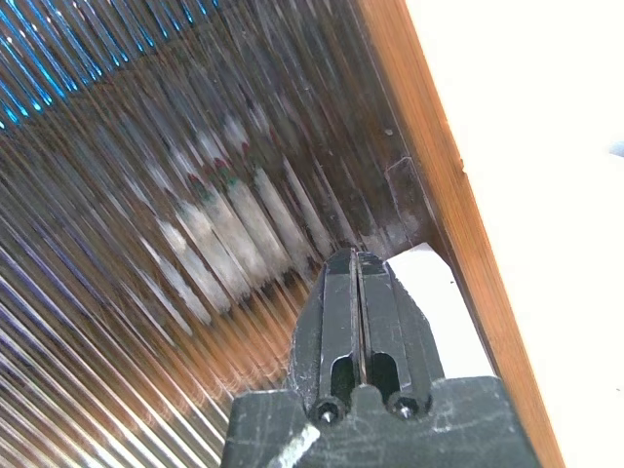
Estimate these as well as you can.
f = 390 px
camera to point (97, 366) longer than camera to point (242, 90)?
[1] Yes
[2] No
Answer: [1]
Tell me how far into the scene the toy at (218, 218) sits, measured from the camera.
[1] 458 mm
[2] 251 mm
[3] 138 mm
Answer: [3]
How far away does point (273, 360) sit from the point where this was shot?
[1] 81 mm
[2] 156 mm
[3] 42 mm
Answer: [2]
